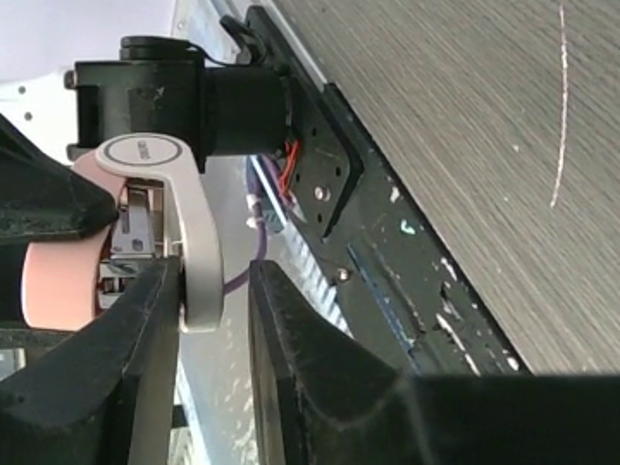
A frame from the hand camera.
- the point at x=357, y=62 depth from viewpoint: 16 in
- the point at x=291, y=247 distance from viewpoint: 20 in
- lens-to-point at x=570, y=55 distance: 11 in
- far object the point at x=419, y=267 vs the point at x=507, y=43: the point at x=419, y=267
